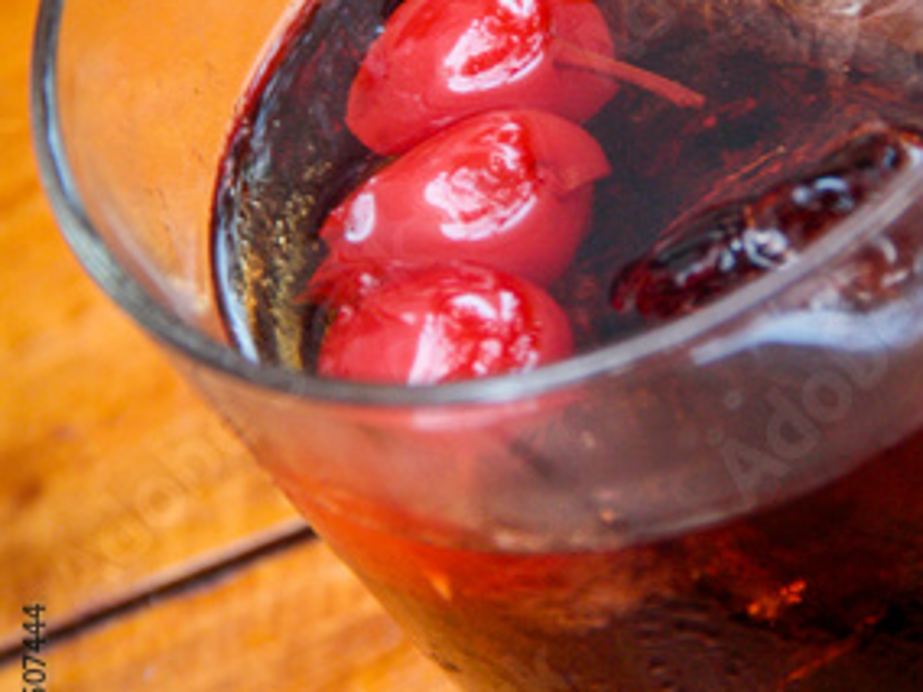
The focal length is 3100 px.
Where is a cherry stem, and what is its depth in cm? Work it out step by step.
Pixel: (628, 73)
Edge pixels: (554, 47), (703, 102)
Size in the image = sqrt((703 - 554)^2 + (102 - 47)^2) = 159 px
Real size ≈ 1.3 cm
Depth = focal length * real size / size in the image = 3100 * 1.3 / 159 = 25.3 cm
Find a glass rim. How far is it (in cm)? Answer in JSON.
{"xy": [745, 297], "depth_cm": 20.6}
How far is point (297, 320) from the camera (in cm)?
25.7
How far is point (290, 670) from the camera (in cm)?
31.2
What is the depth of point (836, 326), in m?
0.21
